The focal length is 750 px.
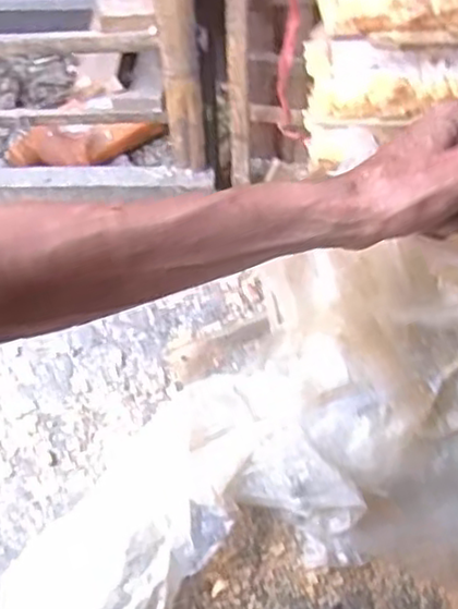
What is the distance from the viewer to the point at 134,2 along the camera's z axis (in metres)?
0.728

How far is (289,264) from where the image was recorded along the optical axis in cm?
71.5

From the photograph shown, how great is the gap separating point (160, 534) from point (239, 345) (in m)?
0.229

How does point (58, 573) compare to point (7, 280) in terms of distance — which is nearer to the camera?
point (7, 280)

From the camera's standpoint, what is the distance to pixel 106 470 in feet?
2.440

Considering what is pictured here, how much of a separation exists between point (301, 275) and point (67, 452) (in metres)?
0.297

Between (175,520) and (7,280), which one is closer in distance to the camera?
(7,280)

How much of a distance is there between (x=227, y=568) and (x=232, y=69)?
0.469m

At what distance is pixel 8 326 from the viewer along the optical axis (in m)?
0.431

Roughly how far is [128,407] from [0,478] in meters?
0.145

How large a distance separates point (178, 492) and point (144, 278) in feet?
1.011

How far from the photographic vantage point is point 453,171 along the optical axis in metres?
0.433

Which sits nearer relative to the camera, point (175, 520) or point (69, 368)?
point (175, 520)

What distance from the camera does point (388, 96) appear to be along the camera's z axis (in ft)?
2.157

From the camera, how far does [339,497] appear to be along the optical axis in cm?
67.0

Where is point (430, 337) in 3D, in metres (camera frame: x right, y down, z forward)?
(0.188, 0.031, 0.709)

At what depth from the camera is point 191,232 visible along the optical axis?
0.437 metres

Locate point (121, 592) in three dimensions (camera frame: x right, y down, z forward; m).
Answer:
(-0.092, 0.244, 0.639)

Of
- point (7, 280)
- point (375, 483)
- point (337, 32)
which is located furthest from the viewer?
point (375, 483)

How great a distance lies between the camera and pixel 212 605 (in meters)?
0.672

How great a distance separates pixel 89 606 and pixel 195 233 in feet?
1.204

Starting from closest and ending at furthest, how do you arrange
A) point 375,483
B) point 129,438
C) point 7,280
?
point 7,280
point 375,483
point 129,438

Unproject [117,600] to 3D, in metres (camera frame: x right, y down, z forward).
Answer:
(-0.095, 0.250, 0.635)
